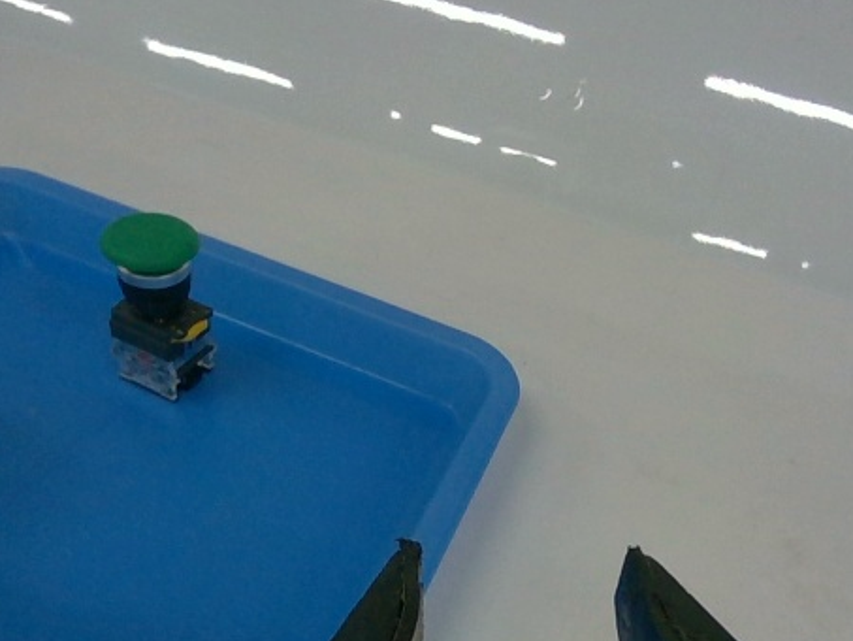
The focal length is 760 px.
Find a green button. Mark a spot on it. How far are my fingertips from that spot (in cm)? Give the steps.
Where the fingertips would meet: at (517, 576), depth ≈ 10.1 cm
Green button: at (144, 242), depth ≈ 30.2 cm
Ahead = object depth - fingertip depth = 30.2 - 10.1 = 20.1 cm
Right of the fingertips ≈ -13.1 cm
Down from the fingertips ≈ -8.8 cm
Straight-line distance = √(ahead² + right² + down²) = √(20.1² + (-13.1)² + (-8.8)²) = 25.6 cm
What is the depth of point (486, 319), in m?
0.43
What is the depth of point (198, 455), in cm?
32.3
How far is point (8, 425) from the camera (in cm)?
31.8
